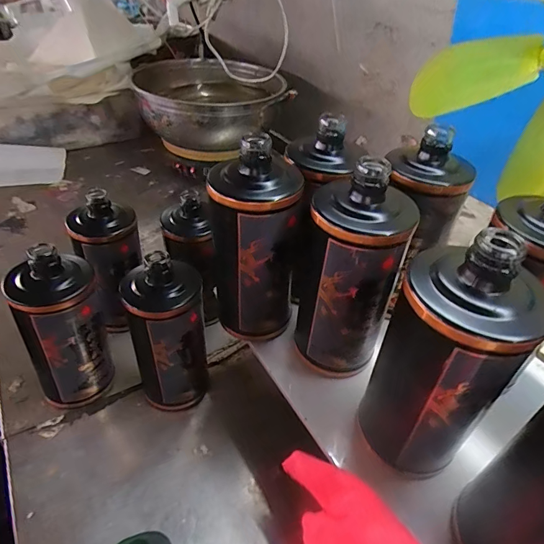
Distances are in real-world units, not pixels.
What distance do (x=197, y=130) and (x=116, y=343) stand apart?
44.9cm

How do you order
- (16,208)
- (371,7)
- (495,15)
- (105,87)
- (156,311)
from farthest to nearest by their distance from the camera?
1. (105,87)
2. (16,208)
3. (371,7)
4. (495,15)
5. (156,311)

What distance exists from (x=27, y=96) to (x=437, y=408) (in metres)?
1.042

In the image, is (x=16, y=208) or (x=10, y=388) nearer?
(x=10, y=388)

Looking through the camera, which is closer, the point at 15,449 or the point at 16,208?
the point at 15,449

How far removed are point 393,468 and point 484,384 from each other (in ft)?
0.404

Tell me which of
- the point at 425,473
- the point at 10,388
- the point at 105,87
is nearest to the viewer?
the point at 425,473

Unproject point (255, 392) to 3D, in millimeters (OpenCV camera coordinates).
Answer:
(-21, 150, 473)

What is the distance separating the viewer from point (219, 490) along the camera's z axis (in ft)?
1.271

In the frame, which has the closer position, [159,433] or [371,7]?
[159,433]

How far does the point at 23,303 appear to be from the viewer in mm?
347

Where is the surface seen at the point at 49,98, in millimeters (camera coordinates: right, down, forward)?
(-508, -396, 862)

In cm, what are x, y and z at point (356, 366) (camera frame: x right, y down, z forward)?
(7.9, 8.8, 35.3)

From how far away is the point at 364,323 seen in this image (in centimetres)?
31.5

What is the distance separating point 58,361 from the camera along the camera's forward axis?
39.3 centimetres

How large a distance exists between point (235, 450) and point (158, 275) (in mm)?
214

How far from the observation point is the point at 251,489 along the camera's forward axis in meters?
0.391

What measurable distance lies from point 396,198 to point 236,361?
33.2cm

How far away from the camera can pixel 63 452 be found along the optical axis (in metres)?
0.407

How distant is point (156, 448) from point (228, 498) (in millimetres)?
98

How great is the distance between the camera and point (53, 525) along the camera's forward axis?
0.355 meters

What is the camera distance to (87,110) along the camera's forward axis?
916 millimetres

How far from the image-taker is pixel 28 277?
0.364m
